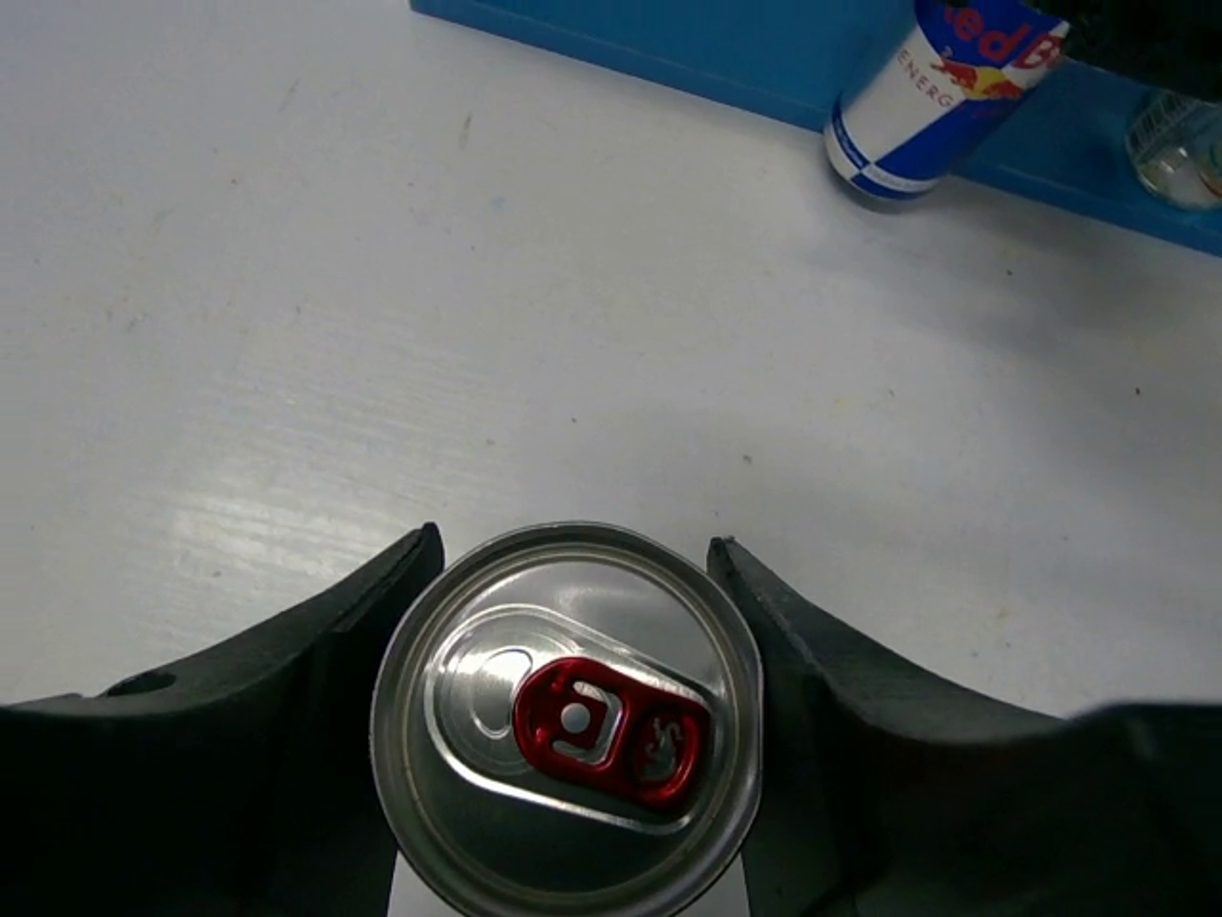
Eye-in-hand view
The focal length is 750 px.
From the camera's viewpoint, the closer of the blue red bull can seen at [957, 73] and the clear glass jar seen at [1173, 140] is the blue red bull can.
